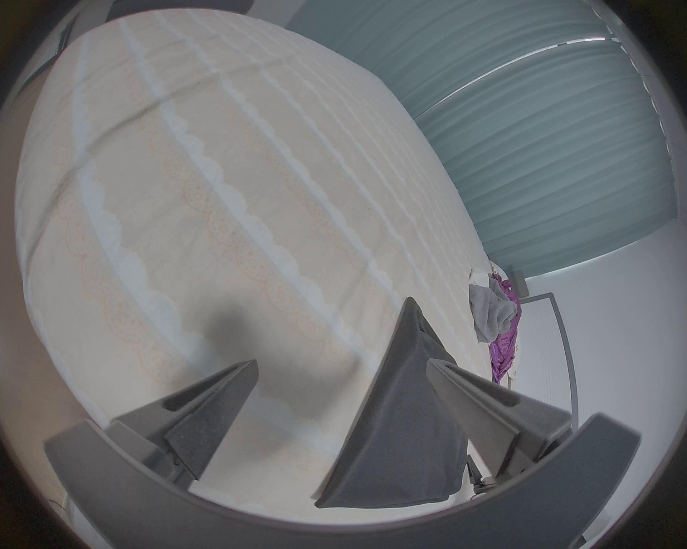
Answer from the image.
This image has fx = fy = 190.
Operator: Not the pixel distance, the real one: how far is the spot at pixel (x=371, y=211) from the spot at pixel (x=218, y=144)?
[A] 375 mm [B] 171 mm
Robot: B
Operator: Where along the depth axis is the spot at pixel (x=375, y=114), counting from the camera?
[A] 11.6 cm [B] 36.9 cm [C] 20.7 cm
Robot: B
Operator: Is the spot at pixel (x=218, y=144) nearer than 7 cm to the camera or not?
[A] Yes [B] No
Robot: B
